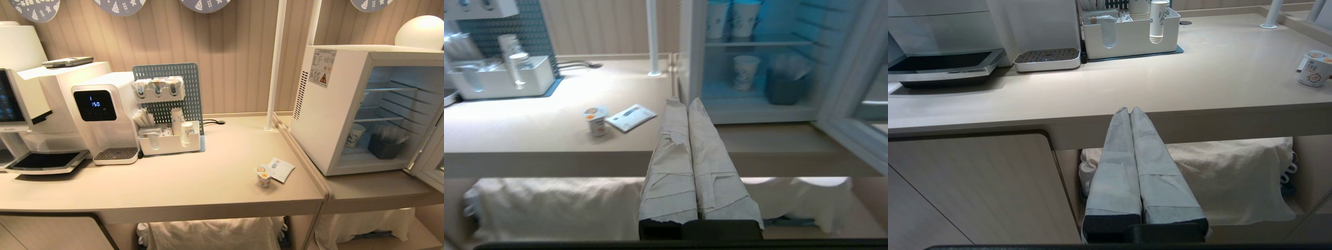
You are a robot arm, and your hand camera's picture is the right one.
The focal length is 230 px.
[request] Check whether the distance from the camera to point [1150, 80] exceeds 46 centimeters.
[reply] yes
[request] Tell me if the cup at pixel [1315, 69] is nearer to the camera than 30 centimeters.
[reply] no
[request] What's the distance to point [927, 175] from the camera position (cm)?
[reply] Looks like 60.5 centimeters.
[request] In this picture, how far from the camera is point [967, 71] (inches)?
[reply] I'd estimate 22.1 inches.
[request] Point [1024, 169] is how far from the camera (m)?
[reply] Roughly 0.578 meters.
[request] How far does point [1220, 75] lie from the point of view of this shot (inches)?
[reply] Close to 22.7 inches.
